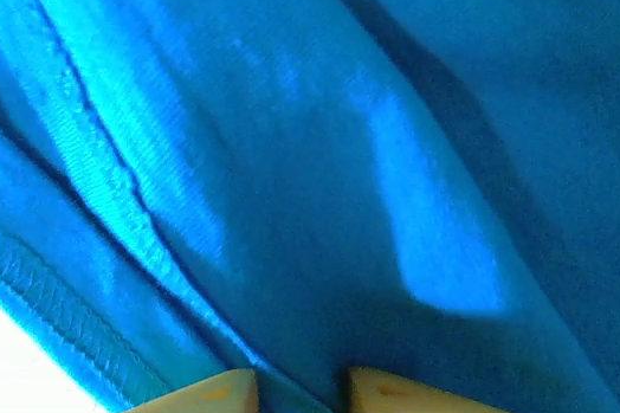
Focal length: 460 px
[request] How far left or right should I steer the arm to line up with the stitched cloth @ <329, 108>?
[reply] 0.4 cm to the right
